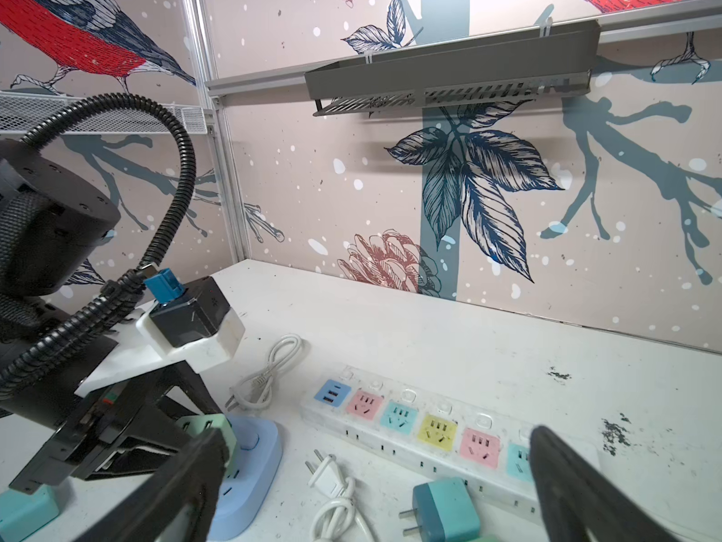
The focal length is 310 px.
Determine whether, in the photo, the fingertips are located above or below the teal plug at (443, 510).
above
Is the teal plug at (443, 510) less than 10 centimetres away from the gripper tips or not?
no
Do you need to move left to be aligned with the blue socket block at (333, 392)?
yes
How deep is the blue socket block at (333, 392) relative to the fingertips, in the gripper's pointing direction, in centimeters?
around 20.1 centimetres
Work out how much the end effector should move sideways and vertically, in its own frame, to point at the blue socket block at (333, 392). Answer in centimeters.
left: 4.8 centimetres, down: 20.3 centimetres
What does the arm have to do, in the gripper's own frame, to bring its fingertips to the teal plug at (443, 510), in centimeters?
right: 5.6 centimetres, down: 19.2 centimetres, forward: 7.7 centimetres
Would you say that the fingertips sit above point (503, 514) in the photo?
yes
